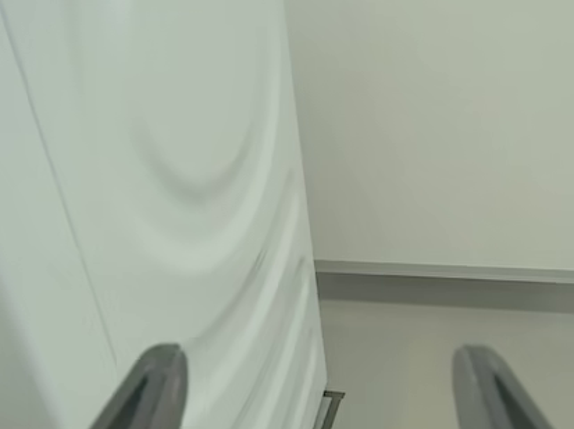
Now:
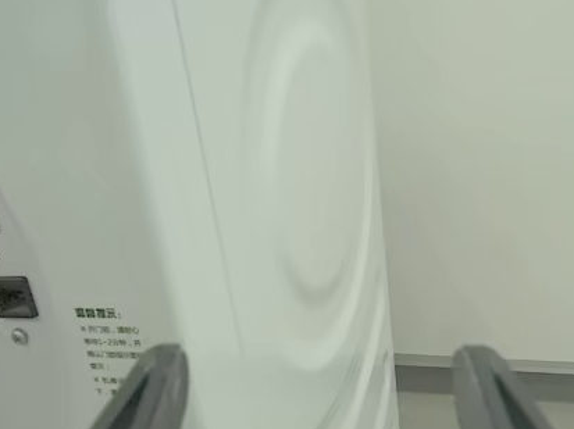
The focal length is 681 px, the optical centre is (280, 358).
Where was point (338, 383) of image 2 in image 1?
[232, 289]
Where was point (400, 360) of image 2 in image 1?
[323, 266]
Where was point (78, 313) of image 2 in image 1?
out of view
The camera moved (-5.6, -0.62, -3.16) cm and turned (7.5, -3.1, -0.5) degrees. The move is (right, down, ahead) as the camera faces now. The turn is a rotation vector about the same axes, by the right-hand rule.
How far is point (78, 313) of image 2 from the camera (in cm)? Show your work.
Match in image 1: out of view, so can't triangulate
Estimated depth ≈ 30.8 cm
